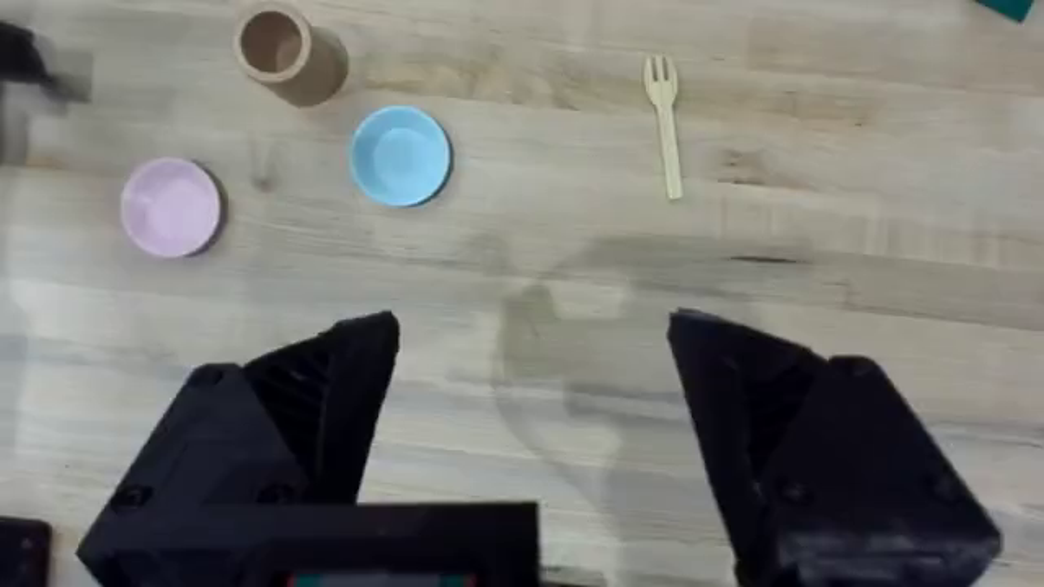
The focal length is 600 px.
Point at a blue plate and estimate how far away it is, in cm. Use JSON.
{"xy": [400, 155], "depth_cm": 47.6}
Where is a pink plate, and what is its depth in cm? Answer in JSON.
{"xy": [172, 201], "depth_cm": 47.8}
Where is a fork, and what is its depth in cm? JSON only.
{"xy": [661, 74], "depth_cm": 47.6}
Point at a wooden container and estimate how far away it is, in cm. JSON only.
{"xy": [291, 57], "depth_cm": 46.4}
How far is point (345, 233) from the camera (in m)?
0.484
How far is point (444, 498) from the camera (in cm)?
49.1
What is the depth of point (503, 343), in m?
0.486
